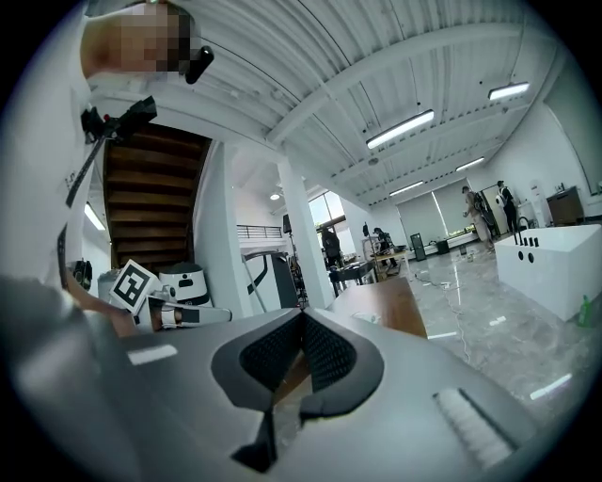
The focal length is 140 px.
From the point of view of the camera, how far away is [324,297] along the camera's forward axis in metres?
1.59

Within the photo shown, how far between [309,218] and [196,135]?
192.9 cm

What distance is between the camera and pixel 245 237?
7503 millimetres

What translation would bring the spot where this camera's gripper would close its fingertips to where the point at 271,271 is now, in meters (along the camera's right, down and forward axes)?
(-0.384, 0.356, 1.619)

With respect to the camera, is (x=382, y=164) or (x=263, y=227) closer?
(x=382, y=164)

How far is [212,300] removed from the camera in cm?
164.5

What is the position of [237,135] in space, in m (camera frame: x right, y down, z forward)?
(-0.775, -1.235, 1.382)

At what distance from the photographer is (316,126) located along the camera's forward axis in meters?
1.80

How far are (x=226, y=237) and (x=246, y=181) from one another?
6.40m

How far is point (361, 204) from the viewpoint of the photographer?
5.08 metres

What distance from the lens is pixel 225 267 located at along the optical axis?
126.8 centimetres

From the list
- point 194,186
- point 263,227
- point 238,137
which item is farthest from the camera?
point 263,227

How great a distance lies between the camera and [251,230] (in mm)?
7880

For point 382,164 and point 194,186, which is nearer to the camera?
point 194,186

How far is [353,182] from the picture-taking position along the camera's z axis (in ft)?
12.37

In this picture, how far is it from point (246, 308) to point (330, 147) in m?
2.75

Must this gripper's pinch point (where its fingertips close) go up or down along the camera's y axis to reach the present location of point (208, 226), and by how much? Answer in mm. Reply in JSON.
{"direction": "up", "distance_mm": 211}

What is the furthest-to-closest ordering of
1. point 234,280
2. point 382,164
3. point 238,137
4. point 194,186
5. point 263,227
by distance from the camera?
point 263,227, point 382,164, point 194,186, point 238,137, point 234,280

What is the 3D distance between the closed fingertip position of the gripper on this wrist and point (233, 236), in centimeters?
131.0

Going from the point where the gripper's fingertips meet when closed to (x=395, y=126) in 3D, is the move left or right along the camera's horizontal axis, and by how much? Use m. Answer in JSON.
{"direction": "right", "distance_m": 1.358}

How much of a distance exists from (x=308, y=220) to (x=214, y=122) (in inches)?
63.15

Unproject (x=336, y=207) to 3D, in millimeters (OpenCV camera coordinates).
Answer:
(1714, -1595, 7038)

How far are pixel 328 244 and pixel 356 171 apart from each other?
2.09 m

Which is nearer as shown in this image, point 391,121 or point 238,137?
point 238,137

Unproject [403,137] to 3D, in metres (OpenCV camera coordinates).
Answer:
(2.030, -2.024, 2.125)

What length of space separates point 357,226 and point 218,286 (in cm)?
618.6

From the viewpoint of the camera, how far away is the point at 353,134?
6.705 ft
